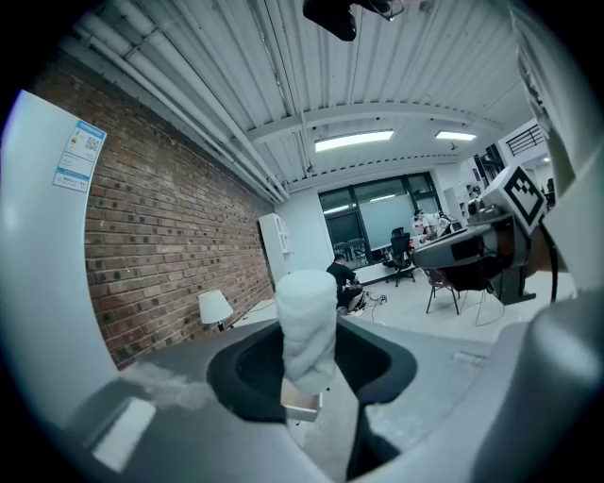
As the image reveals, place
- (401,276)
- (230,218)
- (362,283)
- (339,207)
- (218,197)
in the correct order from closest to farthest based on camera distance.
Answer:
(218,197)
(230,218)
(401,276)
(362,283)
(339,207)

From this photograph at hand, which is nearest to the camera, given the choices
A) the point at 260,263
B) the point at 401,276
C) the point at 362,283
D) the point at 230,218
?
the point at 230,218

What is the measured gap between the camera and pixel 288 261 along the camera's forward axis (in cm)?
247.1

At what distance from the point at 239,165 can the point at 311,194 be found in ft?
6.249

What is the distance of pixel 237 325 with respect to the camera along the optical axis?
3.375 ft

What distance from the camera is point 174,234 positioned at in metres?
0.762

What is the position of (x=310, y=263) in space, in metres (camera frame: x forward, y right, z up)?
(3.179, 0.114, -0.436)

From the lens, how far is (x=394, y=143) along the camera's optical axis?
2253 mm

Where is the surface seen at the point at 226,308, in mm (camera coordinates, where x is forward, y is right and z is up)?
(799, -505, -408)

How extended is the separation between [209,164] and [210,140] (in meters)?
0.277

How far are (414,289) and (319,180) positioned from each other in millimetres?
2986

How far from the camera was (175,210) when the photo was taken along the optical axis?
2.600ft

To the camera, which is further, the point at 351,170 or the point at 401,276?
the point at 351,170

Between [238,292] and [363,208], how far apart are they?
3.251 meters

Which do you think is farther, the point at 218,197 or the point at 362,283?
the point at 362,283

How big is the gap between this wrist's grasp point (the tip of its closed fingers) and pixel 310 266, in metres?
3.099

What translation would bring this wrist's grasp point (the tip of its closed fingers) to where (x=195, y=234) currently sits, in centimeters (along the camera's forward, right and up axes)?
(85.3, -87.0, 13.3)

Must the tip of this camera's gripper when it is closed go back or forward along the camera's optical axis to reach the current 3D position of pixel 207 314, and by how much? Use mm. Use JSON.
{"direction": "forward", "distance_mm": 593}

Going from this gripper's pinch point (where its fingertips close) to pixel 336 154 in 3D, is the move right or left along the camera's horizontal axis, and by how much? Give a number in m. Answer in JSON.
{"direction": "right", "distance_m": 0.606}

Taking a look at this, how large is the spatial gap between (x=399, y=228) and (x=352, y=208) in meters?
1.293

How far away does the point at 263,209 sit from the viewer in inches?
104.82

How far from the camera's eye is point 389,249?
3.238 meters

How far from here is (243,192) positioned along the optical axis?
197.6 cm

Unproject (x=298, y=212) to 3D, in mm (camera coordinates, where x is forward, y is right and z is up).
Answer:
(3249, -145, 737)

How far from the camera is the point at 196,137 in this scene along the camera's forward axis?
1.030 metres

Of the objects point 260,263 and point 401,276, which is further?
point 401,276

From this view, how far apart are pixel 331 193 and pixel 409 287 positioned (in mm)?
2733
